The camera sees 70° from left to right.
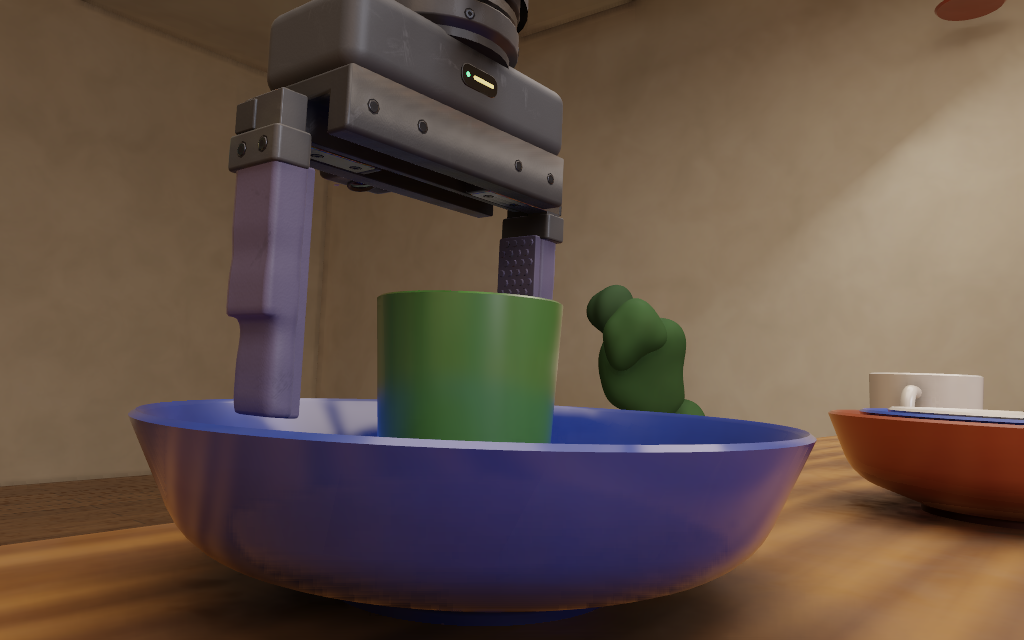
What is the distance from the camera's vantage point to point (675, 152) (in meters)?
4.411

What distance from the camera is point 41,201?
15.641ft

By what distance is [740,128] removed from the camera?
4167mm

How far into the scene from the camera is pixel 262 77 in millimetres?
6042

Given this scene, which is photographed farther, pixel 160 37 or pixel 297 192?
pixel 160 37

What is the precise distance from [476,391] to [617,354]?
289.4 cm

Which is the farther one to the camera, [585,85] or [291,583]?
[585,85]

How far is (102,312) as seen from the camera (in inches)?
198.69

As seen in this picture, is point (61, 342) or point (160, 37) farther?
point (160, 37)

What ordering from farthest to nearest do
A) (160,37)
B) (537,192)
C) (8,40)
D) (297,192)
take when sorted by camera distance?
1. (160,37)
2. (8,40)
3. (537,192)
4. (297,192)

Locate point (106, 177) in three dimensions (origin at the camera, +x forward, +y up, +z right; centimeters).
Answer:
(508.1, 98.3, -279.7)

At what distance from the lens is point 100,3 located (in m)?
5.005

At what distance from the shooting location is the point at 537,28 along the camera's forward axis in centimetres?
511.2

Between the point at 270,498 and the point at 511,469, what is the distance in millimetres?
56

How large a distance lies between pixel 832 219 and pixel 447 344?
13.052 ft

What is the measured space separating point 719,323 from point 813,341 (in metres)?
0.522

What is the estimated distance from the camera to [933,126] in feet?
11.660

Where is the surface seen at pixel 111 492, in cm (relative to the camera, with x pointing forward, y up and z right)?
(451.7, -105.8, -245.6)

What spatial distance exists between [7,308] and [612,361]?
3.884 metres

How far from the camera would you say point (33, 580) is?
0.760 ft

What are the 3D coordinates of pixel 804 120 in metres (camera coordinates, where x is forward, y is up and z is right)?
(3.945, 1.068, 1.567)

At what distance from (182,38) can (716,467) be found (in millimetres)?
6260

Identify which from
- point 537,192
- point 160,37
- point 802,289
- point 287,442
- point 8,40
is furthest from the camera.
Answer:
point 160,37
